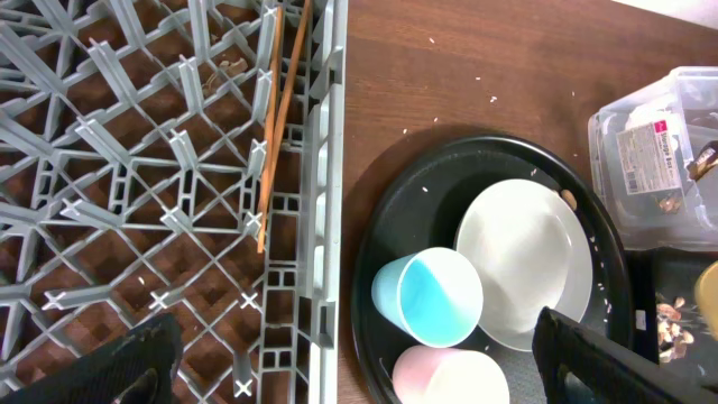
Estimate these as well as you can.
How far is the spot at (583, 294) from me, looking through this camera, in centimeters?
Roughly 41.9cm
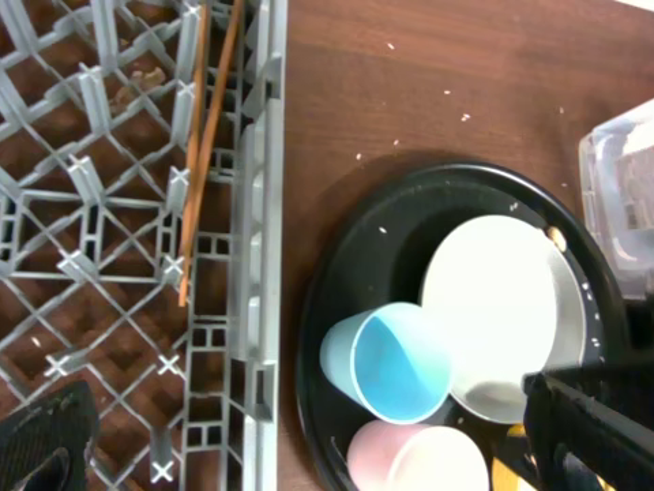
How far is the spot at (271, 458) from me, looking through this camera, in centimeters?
Roughly 23.5cm
